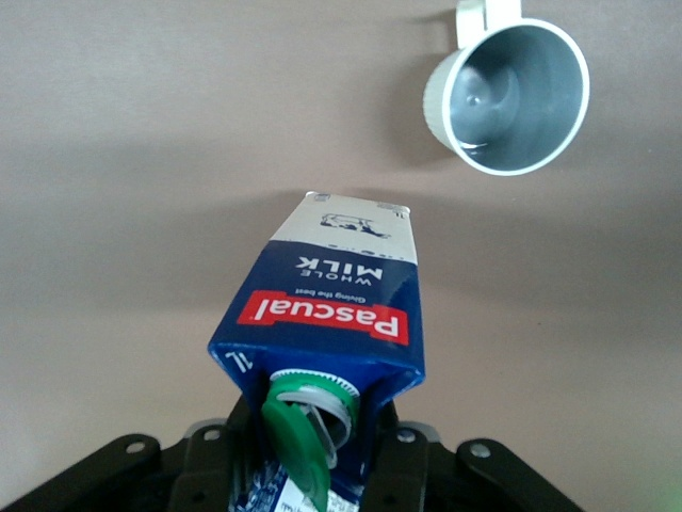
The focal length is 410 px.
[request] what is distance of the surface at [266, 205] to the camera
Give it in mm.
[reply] 360
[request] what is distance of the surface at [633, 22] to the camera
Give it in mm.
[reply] 302
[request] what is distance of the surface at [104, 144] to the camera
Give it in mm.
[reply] 345
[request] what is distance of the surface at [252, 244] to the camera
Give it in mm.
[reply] 373
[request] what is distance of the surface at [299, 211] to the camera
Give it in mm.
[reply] 234
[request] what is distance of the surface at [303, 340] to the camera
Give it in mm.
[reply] 128
